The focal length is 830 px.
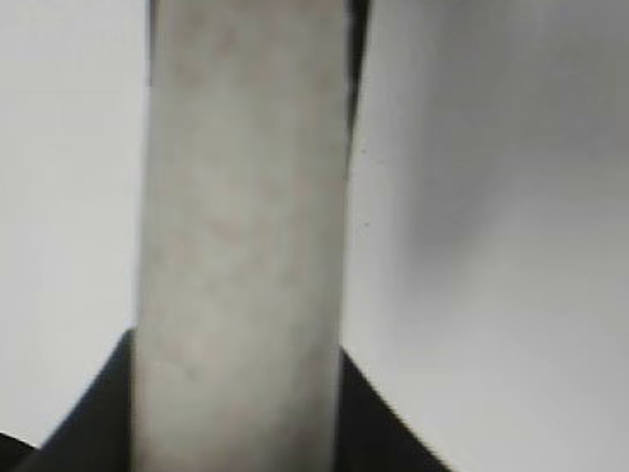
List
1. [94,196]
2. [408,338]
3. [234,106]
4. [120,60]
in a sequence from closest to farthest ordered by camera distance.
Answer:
[234,106] < [120,60] < [94,196] < [408,338]

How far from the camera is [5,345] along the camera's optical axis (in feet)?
0.822

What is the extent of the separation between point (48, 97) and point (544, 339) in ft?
0.490

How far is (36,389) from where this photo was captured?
260mm

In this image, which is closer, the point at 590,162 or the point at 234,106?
the point at 234,106

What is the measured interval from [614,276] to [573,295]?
1.1 cm

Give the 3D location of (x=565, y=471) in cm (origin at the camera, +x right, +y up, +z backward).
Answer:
(7.6, -7.2, -26.9)

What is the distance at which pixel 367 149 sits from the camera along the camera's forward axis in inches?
8.29

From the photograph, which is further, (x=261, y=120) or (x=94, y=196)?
(x=94, y=196)

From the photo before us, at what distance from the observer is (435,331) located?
24.1 centimetres

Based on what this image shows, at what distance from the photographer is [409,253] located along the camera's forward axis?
0.745ft

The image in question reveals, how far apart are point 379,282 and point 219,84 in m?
0.165

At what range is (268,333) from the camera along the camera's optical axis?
3.00 inches

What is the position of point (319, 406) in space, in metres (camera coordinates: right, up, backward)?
(0.000, -0.016, -0.082)

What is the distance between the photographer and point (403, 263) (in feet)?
0.751

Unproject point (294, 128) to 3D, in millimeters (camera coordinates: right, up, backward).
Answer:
(-2, 9, -73)

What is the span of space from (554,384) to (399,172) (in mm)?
83

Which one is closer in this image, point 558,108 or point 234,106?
point 234,106

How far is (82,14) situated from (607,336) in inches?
6.43

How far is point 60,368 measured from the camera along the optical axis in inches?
10.05

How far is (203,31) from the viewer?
0.072 metres

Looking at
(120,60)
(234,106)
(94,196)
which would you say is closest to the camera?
(234,106)
